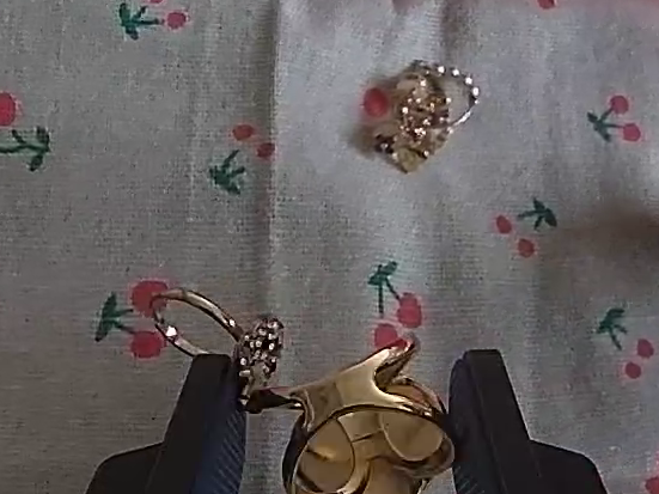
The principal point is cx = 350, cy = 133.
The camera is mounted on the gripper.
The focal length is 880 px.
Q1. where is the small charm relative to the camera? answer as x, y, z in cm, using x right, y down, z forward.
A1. (1.1, -0.4, 16.7)

